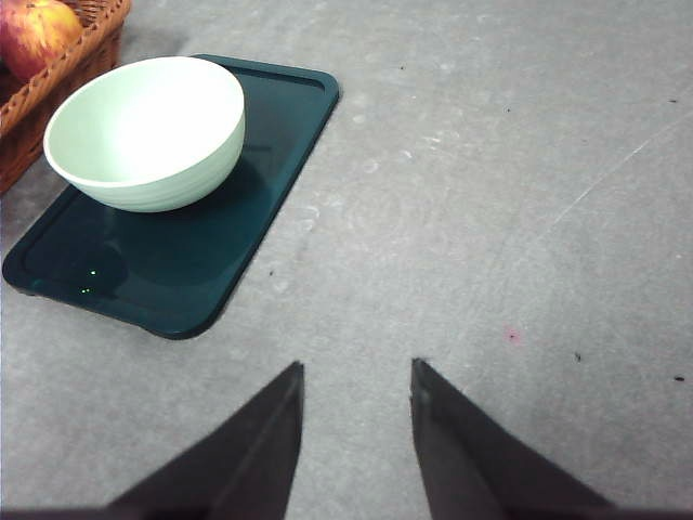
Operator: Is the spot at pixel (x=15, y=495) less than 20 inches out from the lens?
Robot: Yes.
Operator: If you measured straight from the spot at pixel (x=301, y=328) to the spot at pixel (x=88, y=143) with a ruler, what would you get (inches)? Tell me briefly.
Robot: Just about 8.2 inches.
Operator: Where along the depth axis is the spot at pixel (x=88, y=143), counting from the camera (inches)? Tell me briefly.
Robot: The camera is 13.9 inches from the spot at pixel (x=88, y=143).
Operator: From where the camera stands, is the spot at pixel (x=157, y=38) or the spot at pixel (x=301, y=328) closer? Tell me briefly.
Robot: The nearer one is the spot at pixel (x=301, y=328).
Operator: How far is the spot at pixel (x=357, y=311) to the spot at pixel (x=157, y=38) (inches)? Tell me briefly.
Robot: ~15.0 inches
